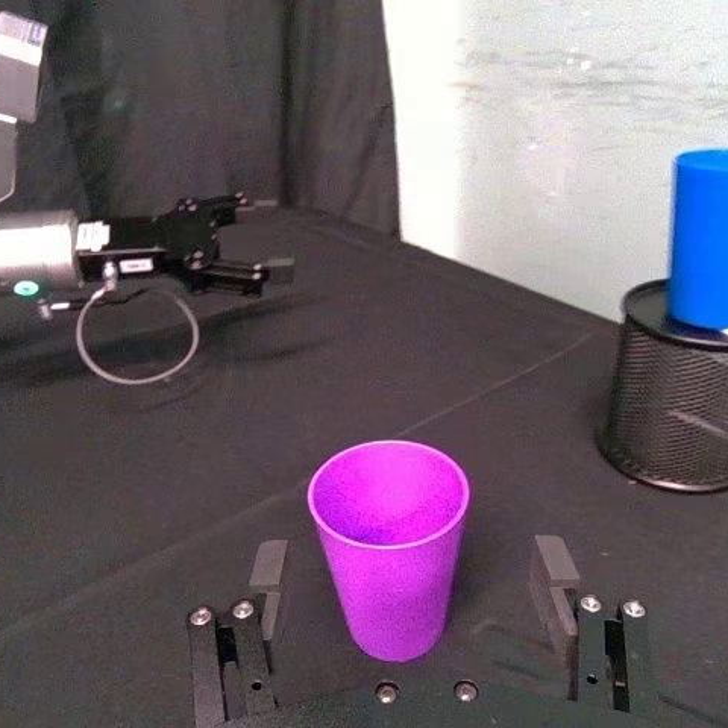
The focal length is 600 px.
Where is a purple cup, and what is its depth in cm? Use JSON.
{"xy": [390, 499], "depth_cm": 27.2}
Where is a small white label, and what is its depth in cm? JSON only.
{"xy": [141, 264], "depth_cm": 42.6}
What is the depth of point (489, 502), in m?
0.345
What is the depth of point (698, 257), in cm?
29.7
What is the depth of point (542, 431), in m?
0.402
